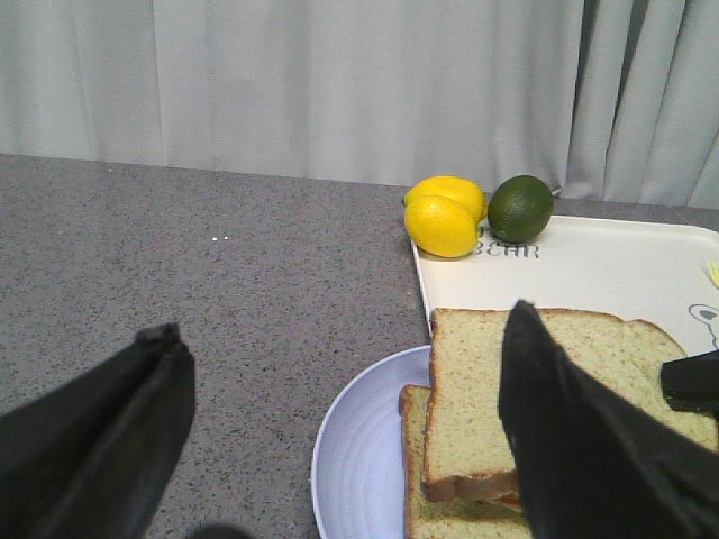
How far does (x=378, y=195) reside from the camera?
2.287 ft

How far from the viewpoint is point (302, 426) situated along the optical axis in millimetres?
363

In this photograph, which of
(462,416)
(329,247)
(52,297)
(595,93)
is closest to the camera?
(462,416)

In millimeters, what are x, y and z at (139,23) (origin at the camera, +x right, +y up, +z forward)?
(-249, 250, 627)

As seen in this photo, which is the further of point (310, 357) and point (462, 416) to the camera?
point (310, 357)

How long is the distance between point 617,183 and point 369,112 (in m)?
0.346

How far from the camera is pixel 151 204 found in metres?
0.620

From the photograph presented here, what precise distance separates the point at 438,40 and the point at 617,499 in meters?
0.638

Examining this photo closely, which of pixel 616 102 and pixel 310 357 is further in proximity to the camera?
pixel 616 102

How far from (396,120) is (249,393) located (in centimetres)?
42.4

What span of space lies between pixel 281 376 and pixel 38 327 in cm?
19.4

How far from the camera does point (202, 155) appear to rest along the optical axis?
70.7 centimetres

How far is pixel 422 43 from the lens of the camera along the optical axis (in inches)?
25.57

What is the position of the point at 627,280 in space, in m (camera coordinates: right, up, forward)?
(0.269, -0.036, 0.560)

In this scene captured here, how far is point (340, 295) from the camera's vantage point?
496mm

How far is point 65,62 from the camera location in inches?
25.69

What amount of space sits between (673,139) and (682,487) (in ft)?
2.473

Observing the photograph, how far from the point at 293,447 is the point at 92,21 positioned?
539 mm

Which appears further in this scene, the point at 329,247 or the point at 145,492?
the point at 329,247

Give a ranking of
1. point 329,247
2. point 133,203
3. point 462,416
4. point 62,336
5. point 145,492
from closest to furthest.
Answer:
1. point 145,492
2. point 462,416
3. point 62,336
4. point 329,247
5. point 133,203

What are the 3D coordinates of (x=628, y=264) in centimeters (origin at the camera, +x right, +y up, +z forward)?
(28.4, -2.1, 58.7)

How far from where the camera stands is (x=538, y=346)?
9.6 cm

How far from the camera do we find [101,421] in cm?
7.5
